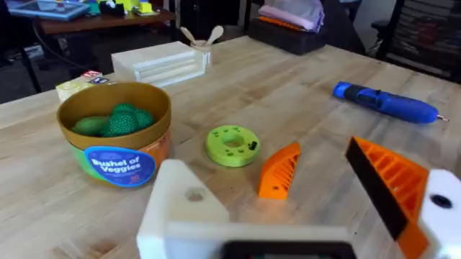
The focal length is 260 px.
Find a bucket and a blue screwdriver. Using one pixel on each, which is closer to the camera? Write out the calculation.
Bucket: pixel (115, 133), depth ≈ 30.1 cm
Blue screwdriver: pixel (386, 102), depth ≈ 55.8 cm
Depths: 30.1 < 55.8
Closer: bucket
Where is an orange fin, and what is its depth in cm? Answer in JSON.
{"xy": [390, 179], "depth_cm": 13.2}
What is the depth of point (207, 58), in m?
0.68
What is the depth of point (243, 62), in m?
0.76
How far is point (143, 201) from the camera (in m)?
0.34
